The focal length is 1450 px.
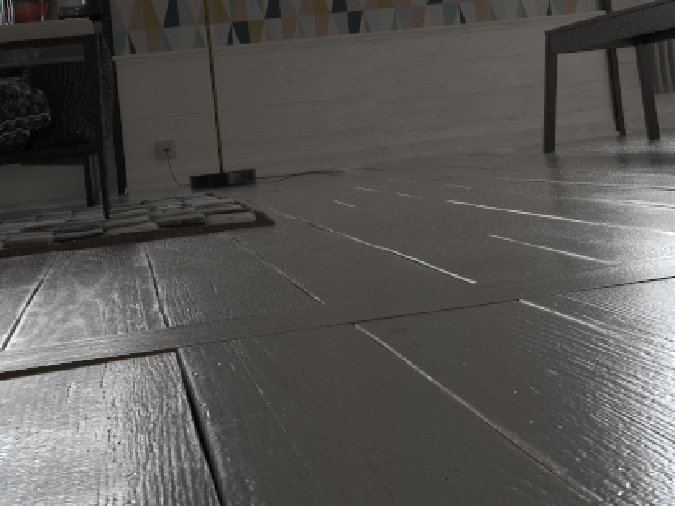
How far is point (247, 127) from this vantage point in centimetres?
656

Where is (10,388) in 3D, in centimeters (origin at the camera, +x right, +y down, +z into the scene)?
(-26, 11, 125)

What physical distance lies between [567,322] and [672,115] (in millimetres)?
6179

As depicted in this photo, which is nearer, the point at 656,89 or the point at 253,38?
the point at 253,38

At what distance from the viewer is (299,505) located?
73 cm

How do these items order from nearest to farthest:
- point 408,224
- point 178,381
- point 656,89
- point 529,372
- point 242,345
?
point 529,372 < point 178,381 < point 242,345 < point 408,224 < point 656,89

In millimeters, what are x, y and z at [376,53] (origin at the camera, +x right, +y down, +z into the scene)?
(176, -909, 6627)

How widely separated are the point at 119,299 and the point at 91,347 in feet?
1.40

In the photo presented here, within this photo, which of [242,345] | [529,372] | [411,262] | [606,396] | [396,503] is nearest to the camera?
[396,503]

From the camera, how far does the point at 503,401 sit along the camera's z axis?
0.92 m

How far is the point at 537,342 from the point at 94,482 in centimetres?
40

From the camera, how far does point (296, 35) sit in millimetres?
6569

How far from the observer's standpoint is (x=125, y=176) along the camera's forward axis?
6.48m

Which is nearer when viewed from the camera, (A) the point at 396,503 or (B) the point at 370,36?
(A) the point at 396,503

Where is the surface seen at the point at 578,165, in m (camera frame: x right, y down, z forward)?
(0.68, -0.24, 4.05)

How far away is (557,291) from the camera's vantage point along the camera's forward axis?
1389mm

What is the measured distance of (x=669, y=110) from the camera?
282 inches

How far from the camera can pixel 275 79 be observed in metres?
6.56

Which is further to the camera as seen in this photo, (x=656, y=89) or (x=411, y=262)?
(x=656, y=89)

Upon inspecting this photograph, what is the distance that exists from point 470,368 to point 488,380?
0.17 feet

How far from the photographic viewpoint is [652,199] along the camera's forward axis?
2.41m

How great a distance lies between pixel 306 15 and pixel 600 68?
56.0 inches

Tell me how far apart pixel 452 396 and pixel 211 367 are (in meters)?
0.29
